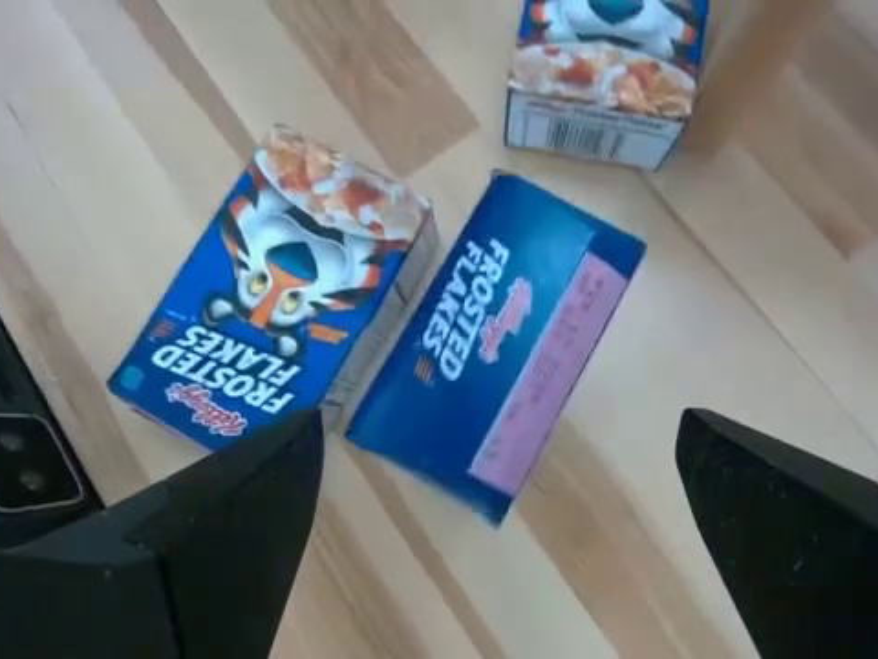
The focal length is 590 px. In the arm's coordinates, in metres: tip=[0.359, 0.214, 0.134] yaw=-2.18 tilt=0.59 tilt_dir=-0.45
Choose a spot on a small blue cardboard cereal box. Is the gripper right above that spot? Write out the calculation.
Small blue cardboard cereal box: pixel (456, 414)
Where the gripper would land: (504, 436)
Error right in the image ≈ -0.011 m
Error up in the image ≈ 0.005 m
Image right, in the arm's axes = (cos(yaw), sin(yaw)) = (cos(-2.18), sin(-2.18)) = (-0.572, -0.820)
Image up, in the arm's axes = (-sin(yaw), cos(yaw)) = (0.820, -0.572)
Move = error right × image right + error up × image up = -0.011 × (-0.572, -0.820) + 0.005 × (0.820, -0.572) = (0.010, 0.006) m
Goal = tip + move = (0.359, 0.214) + (0.010, 0.006) = (0.369, 0.220) m
Length of the move = √(0.010² + 0.006²) = 0.012 m
Lined up (within 0.02 m)? 0.012 < 0.02, so yes
